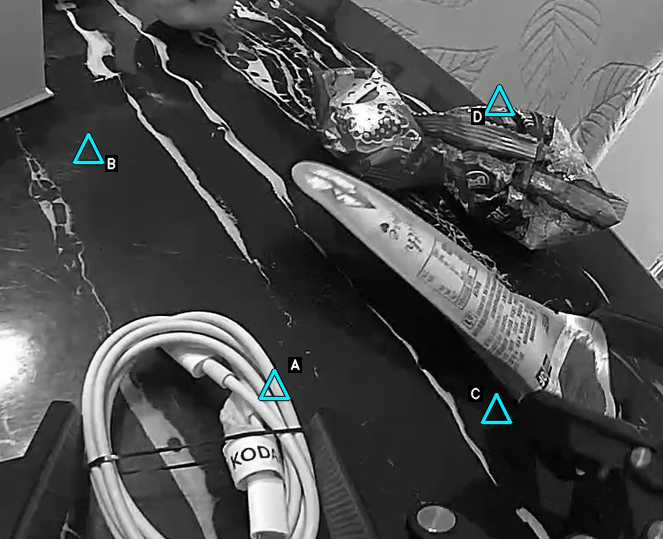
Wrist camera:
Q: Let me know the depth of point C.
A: 17.5 cm or so.
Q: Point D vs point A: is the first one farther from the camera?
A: Yes
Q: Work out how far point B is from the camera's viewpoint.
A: The camera is 18.8 cm from point B.
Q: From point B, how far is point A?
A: Around 12.5 cm.
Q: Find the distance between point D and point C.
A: Roughly 42.2 cm.
